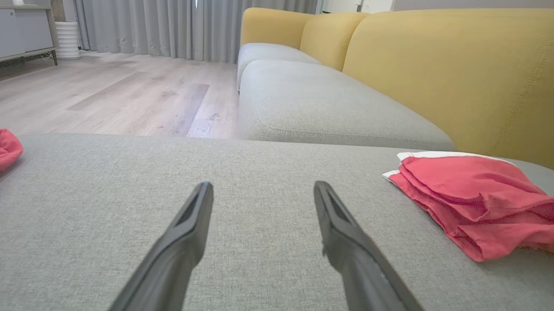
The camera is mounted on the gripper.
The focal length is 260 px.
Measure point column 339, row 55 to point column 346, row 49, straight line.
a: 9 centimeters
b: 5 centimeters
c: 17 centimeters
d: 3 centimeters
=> b
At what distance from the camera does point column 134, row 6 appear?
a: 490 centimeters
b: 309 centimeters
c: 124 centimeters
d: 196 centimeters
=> b
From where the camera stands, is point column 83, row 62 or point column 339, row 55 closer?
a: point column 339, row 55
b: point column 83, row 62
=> a
